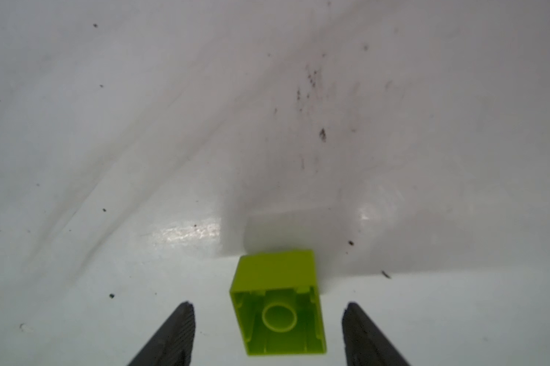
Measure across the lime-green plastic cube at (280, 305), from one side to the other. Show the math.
True span ≈ 3.2 cm
Opposite edges: (235, 311), (319, 300)
Apparent span = √((319 - 235)² + (311 - 300)²) = 85 px
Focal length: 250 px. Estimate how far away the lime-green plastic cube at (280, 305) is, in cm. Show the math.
Distance = focal length × true span / apparent span = 250 × 3.2 / 85 = 9.4 cm
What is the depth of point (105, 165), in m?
0.10
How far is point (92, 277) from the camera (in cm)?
12.6
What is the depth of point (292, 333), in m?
0.10
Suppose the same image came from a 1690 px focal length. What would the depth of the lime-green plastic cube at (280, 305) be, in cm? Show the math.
Distance = focal length × true span / apparent span = 1690 × 3.2 / 85 = 63.6 cm
